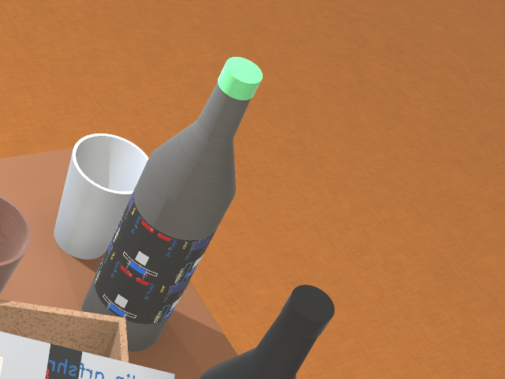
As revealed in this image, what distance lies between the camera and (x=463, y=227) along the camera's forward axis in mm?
2497

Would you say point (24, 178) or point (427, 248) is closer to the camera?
point (24, 178)

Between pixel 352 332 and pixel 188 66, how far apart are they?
0.69 metres

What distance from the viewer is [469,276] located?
94.21 inches

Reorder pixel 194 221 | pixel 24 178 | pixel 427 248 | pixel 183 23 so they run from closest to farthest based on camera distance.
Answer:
pixel 194 221 < pixel 24 178 < pixel 427 248 < pixel 183 23

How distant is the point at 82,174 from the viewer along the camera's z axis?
1079 millimetres

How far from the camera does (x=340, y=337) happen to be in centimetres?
213.9

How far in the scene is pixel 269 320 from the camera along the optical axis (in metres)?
2.10

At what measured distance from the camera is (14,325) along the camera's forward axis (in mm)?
997

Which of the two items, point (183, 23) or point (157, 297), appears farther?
point (183, 23)

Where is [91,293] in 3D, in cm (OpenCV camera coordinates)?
(-14.1, 9.1, 108.3)

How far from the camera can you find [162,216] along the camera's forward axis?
0.98 metres

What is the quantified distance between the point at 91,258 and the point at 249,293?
3.261ft

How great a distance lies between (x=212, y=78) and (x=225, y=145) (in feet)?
5.18

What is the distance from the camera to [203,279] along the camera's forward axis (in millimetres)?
2111

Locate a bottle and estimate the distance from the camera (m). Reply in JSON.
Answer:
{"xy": [173, 213], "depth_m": 0.979}

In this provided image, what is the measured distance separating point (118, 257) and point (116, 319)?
0.179 feet

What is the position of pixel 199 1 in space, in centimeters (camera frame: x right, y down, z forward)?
(-11.7, -41.1, 270.8)
